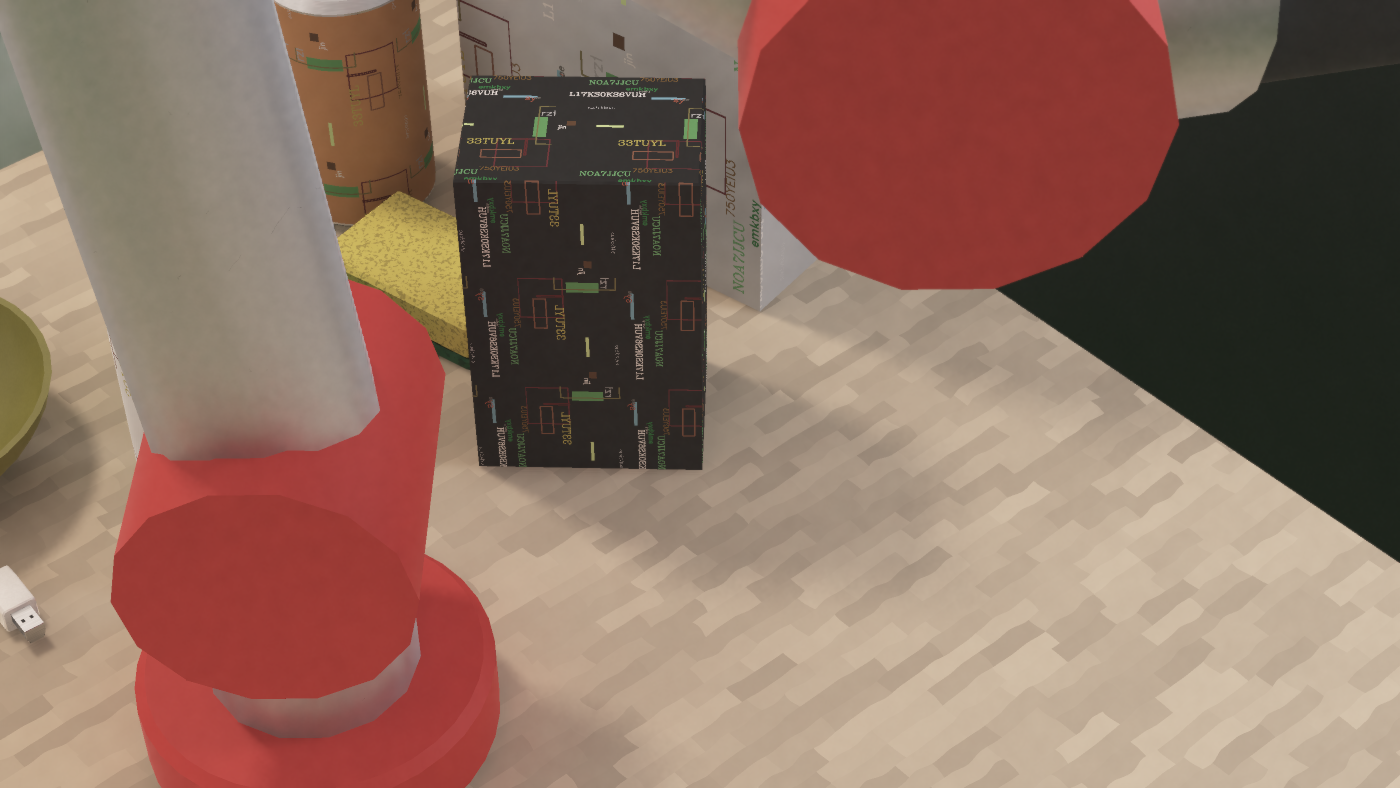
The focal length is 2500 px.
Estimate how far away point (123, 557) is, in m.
0.786
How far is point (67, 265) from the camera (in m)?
1.114
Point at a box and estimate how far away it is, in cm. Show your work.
Location: (585, 269)
Edge pixels: (580, 77), (580, 467)
Size in the image = 467 − 77 = 390 px
True size ≈ 16.1 cm
Distance = focal length × true size ÷ size in the image = 2500 × 16.1 ÷ 390 = 103.2 cm
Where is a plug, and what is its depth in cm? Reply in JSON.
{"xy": [19, 607], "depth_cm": 95.1}
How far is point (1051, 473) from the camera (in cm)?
101.5
